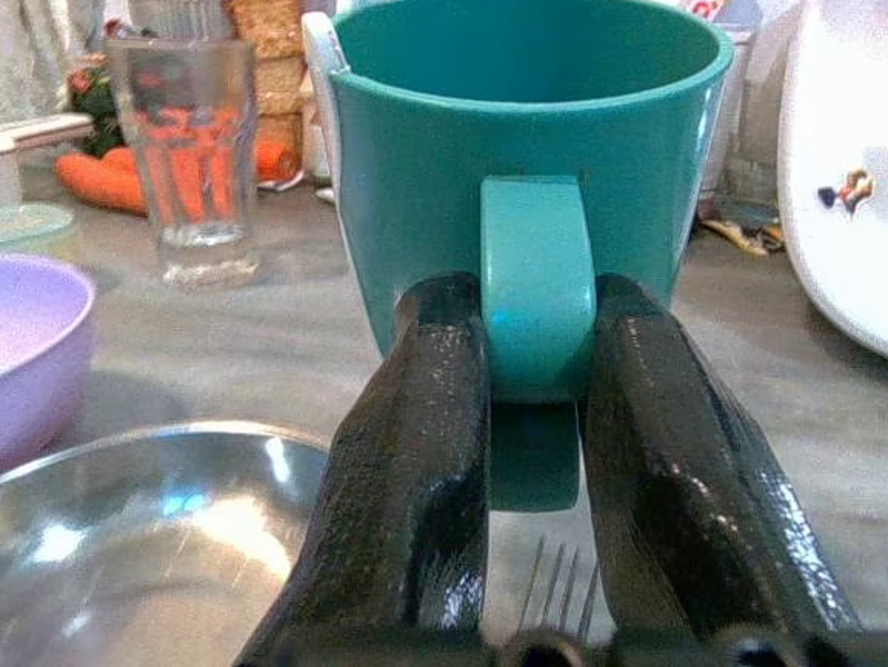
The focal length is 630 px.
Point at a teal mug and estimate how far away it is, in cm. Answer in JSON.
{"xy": [517, 144], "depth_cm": 9.1}
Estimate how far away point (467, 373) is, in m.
0.070
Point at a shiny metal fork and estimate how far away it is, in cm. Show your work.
Position in the image: (545, 612)
Edge pixels: (530, 583), (595, 597)
Span in pixels = √((595 − 530)² + (597 − 583)²) = 66 px
Physical span ≈ 2.0 cm
Distance from the camera = focal length × physical span ÷ span in pixels = 630 × 2.0 ÷ 66 = 19.1 cm
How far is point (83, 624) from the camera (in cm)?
18.1
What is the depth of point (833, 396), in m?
0.314
